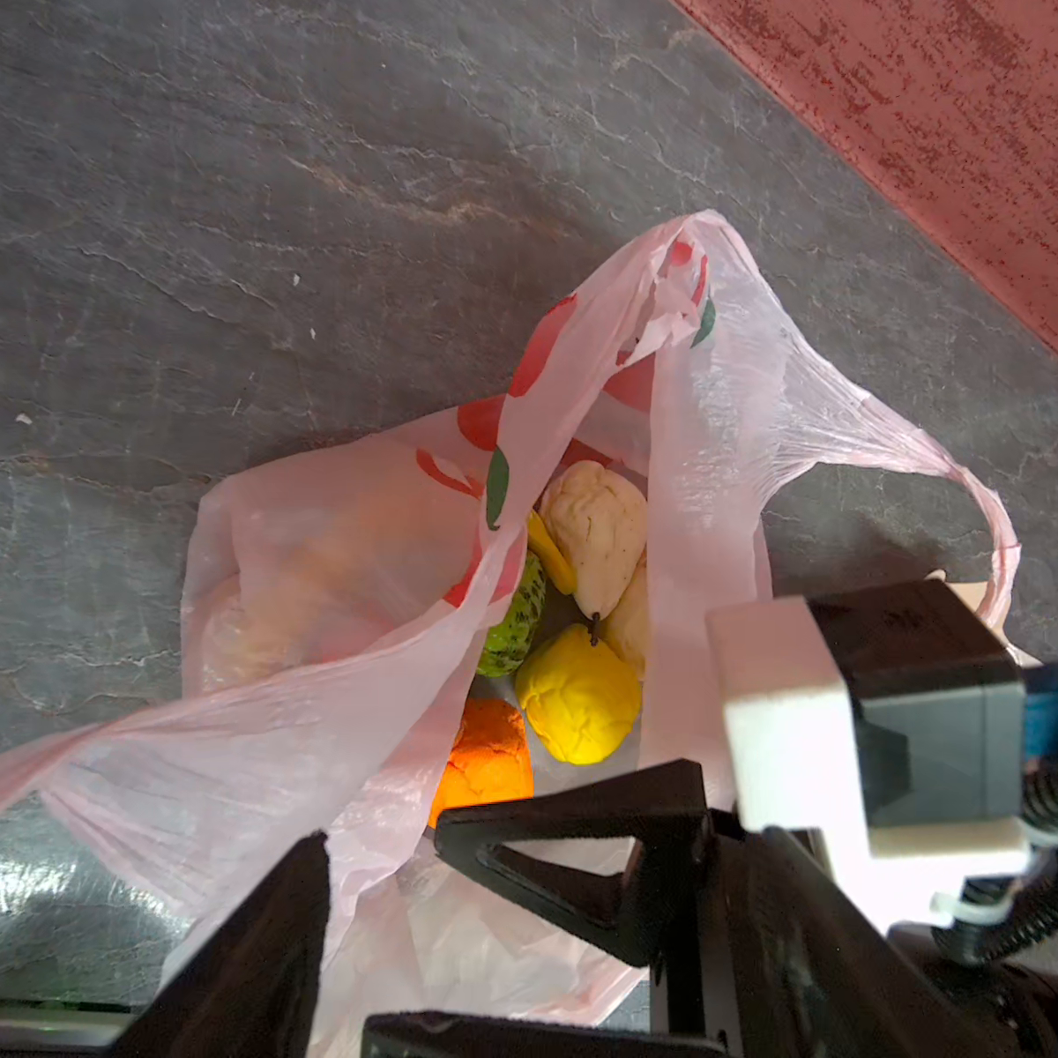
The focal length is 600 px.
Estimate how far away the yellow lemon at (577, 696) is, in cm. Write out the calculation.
Actual size ≈ 6.1 cm
Opposite edges: (540, 738), (616, 654)
Size in pixels = √((616 - 540)² + (738 - 654)²) = 113 px
Distance from the camera = focal length · actual size / size in pixels = 600 · 6.1 / 113 = 32.4 cm
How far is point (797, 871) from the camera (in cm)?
8.2
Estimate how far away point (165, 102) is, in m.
0.32
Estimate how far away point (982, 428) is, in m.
0.64
